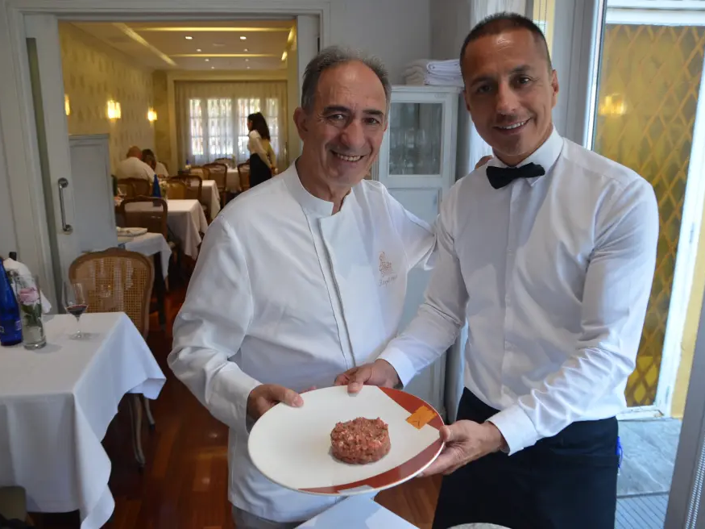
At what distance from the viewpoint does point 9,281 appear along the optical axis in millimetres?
2051

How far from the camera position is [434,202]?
277cm

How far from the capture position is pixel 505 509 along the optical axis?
4.01ft

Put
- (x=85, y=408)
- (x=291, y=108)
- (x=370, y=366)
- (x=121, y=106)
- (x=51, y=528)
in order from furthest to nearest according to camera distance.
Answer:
(x=291, y=108) → (x=121, y=106) → (x=51, y=528) → (x=85, y=408) → (x=370, y=366)

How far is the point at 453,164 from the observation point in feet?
8.94

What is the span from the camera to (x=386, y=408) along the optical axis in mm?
1086

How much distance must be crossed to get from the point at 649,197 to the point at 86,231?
3.47 metres

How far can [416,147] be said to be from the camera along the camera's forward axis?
2772 millimetres

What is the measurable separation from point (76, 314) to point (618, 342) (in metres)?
1.92

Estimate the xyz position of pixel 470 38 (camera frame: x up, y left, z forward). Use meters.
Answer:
(0.44, -0.23, 1.08)

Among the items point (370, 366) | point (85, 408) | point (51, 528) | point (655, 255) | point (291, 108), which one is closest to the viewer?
point (655, 255)

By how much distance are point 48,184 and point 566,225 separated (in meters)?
3.18

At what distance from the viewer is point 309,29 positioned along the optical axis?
3.15m

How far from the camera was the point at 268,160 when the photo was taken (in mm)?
6931

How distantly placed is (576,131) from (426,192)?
3.12 ft

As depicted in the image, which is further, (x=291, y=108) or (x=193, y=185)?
(x=291, y=108)

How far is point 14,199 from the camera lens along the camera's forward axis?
10.5ft

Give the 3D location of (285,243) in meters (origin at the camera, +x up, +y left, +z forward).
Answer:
(0.05, 0.15, 1.23)

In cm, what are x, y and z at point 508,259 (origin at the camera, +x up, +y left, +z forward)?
(1, -33, 117)

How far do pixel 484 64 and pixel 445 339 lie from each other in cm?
65

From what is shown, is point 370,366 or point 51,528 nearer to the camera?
point 370,366

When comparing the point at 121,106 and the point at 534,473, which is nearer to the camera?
the point at 534,473

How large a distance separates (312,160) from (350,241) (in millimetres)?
205
